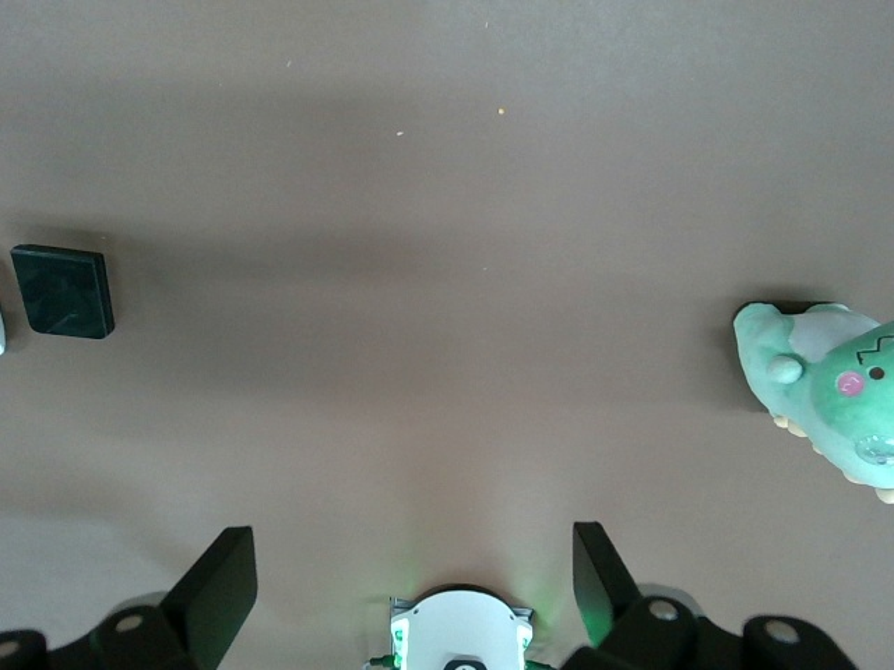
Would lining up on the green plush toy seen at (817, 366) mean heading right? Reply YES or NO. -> YES.
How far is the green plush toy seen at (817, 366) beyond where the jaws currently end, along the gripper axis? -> About 246 millimetres.
